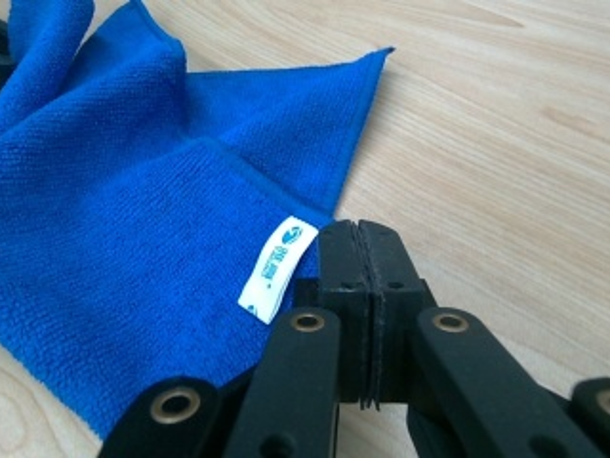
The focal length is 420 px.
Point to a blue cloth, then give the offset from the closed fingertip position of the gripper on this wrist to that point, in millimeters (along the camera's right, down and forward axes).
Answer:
(109, 218), offset (-93, -11, 61)

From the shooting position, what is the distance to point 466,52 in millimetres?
206

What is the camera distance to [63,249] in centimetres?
16.2

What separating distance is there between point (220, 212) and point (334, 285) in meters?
0.098

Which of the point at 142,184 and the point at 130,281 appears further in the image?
the point at 142,184

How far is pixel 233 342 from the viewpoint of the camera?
13.3 centimetres

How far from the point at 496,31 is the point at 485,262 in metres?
0.137

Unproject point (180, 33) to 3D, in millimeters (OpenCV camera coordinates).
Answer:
(-77, -121, 259)

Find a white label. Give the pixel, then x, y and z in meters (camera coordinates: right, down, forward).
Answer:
(275, 268), at (-0.010, 0.014, 0.147)

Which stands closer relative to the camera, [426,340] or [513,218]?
[426,340]

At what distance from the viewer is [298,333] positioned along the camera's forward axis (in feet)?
0.225

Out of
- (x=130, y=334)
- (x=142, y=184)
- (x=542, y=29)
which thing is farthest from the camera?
(x=542, y=29)

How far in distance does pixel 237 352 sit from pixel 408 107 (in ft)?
0.437

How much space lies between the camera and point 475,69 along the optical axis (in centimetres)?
19.9

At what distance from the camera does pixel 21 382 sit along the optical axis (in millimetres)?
150

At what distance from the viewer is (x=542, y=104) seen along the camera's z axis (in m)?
0.180

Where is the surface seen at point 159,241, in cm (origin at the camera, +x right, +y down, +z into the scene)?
(-5.8, 0.5, 16.8)

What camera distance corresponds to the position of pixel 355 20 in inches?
9.30

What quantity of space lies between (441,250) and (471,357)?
9.4 cm
